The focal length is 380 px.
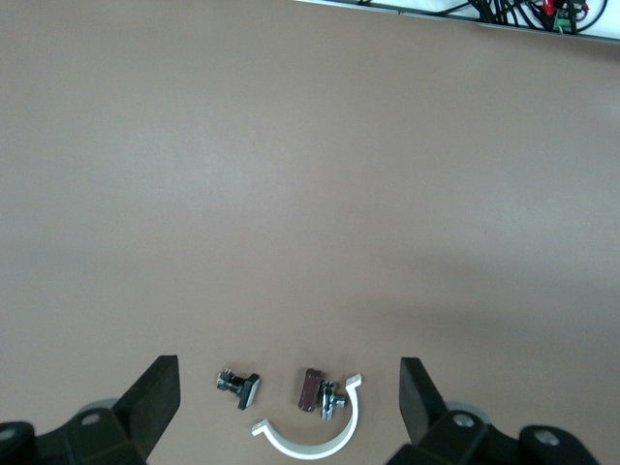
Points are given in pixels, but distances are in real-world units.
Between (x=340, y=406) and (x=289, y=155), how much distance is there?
0.412 meters

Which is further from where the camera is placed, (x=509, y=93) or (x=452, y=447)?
(x=509, y=93)

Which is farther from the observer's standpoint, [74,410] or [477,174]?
[74,410]

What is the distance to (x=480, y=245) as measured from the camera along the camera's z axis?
59.1 centimetres

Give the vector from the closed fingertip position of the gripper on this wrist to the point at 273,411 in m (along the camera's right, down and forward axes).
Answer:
(-0.056, 0.230, 0.462)

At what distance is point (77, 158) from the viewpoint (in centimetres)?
61.4

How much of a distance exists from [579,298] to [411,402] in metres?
0.598

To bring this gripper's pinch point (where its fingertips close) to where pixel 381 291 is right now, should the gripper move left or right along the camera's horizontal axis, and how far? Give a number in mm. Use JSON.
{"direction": "right", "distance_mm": 120}

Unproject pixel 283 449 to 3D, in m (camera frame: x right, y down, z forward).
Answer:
(-0.049, 0.349, 0.610)

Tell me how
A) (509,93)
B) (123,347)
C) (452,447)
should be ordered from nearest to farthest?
(452,447), (509,93), (123,347)

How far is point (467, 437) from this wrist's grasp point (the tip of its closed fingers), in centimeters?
8.4

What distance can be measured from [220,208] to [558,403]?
0.630 m

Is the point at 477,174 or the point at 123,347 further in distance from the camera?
the point at 123,347

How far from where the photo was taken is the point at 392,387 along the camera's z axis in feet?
2.010

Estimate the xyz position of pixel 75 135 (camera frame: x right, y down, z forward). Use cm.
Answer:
(-39.1, -16.7, 61.1)

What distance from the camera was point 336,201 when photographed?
0.598 metres

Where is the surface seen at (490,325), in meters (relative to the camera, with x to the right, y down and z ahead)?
(0.284, 0.141, 0.598)

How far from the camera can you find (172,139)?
604mm

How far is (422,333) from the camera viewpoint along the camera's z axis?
1.983 feet

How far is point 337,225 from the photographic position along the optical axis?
0.600 metres

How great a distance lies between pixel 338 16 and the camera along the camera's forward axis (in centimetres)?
58.0

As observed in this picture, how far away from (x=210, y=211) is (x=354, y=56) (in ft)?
1.093

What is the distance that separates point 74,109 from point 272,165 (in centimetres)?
34.0

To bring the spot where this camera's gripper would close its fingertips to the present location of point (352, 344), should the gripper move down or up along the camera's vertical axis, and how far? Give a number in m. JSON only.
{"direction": "down", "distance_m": 0.113}

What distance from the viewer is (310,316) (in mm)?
612

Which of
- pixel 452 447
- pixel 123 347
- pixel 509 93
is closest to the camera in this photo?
pixel 452 447

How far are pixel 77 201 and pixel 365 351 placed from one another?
535 mm
